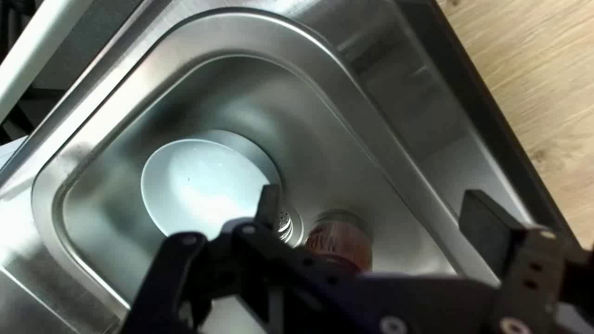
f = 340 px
The distance between the lens and the surface at column 503, row 317 is 7.2 cm.
The distance of the surface at column 377, row 129 from the surface at column 503, row 317 is about 19.5 cm.
The range from the camera to the surface at column 350, row 301 is 7.6 cm.
From where the picture was taken, the surface at column 262, row 131 is about 43.6 cm away.
Measured point to point, the surface at column 130, row 238 and the surface at column 350, row 301 are 47.0 cm apart.
The depth of the surface at column 159, row 170 is 44.9 cm.
